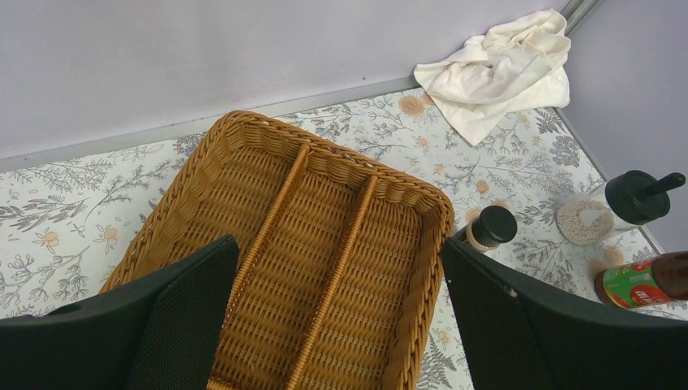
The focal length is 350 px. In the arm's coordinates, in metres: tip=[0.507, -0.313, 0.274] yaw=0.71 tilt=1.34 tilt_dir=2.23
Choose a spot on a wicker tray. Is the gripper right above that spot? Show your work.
Wicker tray: at (337, 223)
Where the gripper would land: (298, 320)
Gap right in the picture ≈ 0.042 m
Gap up in the picture ≈ 0.113 m
Picture right, in the arm's axes = (cos(yaw), sin(yaw)) = (cos(0.71), sin(0.71)) = (0.758, 0.652)
Picture up, in the arm's axes = (-sin(yaw), cos(yaw)) = (-0.652, 0.758)
Move = gap right × picture right + gap up × picture up = 0.042 × (0.758, 0.652) + 0.113 × (-0.652, 0.758) = (-0.042, 0.113) m
Goal = tip + move = (0.507, -0.313) + (-0.042, 0.113) = (0.465, -0.200) m
Length of the move = √((-0.042)² + 0.113²) = 0.121 m
Lined up (within 0.02 m)? 0.121 ≥ 0.02, so no
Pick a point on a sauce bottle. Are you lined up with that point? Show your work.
Sauce bottle: at (648, 282)
Where the gripper would land: (298, 320)
Gap right in the picture ≈ 0.393 m
Gap up in the picture ≈ 0.040 m
Picture right, in the arm's axes = (cos(yaw), sin(yaw)) = (cos(0.71), sin(0.71)) = (0.758, 0.652)
Picture up, in the arm's axes = (-sin(yaw), cos(yaw)) = (-0.652, 0.758)
Move = gap right × picture right + gap up × picture up = 0.393 × (0.758, 0.652) + 0.040 × (-0.652, 0.758) = (0.272, 0.287) m
Goal = tip + move = (0.507, -0.313) + (0.272, 0.287) = (0.779, -0.026) m
Length of the move = √(0.272² + 0.287²) = 0.395 m
Lined up (within 0.02 m)? 0.395 ≥ 0.02, so no
